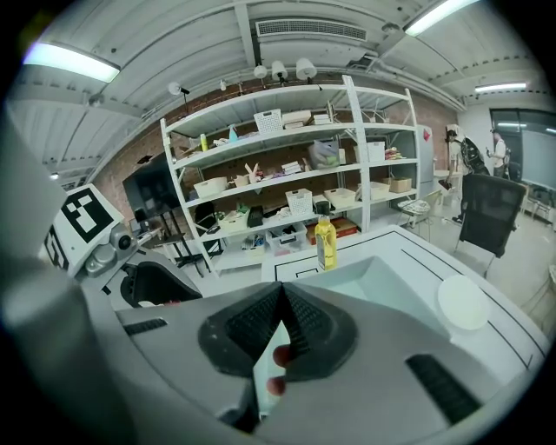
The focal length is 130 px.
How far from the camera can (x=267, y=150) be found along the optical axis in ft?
5.693

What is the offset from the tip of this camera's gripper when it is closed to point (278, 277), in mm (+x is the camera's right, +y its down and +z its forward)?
(-2, 133, 296)

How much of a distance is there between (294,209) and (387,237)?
1.004 m

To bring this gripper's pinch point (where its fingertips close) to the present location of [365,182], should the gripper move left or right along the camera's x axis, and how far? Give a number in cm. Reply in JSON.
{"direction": "right", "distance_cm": 93.9}

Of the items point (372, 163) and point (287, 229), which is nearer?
point (372, 163)

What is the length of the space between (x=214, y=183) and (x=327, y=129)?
1215mm

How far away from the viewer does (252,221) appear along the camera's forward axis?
1339 millimetres

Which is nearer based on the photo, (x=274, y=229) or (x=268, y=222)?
(x=268, y=222)

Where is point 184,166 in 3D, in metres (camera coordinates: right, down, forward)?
(-1.062, -0.589, 1.196)

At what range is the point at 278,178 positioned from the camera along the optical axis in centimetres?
125.0

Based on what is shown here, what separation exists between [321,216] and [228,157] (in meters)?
1.746

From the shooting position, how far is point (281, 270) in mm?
430

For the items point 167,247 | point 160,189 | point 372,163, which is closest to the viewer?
point 372,163

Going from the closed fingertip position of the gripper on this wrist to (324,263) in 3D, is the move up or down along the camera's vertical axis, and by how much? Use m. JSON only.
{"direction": "down", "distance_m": 0.075}

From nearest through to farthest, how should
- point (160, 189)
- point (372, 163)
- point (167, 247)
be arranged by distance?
point (372, 163), point (160, 189), point (167, 247)

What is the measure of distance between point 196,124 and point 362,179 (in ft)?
6.485

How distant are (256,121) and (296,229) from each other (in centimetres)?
146.5

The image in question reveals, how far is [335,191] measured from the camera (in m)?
1.585

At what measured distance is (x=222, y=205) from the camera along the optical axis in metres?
1.970

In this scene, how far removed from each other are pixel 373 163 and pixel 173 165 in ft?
7.174

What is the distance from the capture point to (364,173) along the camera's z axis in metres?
1.247

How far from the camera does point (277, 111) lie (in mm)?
1034

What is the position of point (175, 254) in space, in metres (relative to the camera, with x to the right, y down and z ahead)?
(-2.123, 0.686, 2.167)

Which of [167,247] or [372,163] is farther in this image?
[167,247]

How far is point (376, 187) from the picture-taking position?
4.508ft

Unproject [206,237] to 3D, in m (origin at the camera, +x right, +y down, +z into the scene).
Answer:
(-0.879, 0.209, 1.415)

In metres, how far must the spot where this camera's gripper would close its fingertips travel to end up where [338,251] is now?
0.420
